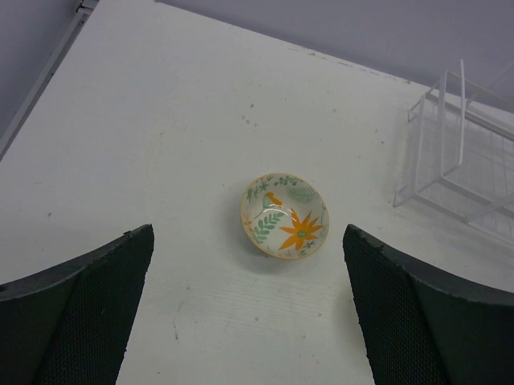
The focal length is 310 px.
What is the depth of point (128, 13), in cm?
57.6
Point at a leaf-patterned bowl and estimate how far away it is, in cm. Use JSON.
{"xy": [284, 214], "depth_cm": 45.7}
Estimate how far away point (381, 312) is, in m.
0.10
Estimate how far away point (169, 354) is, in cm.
34.6
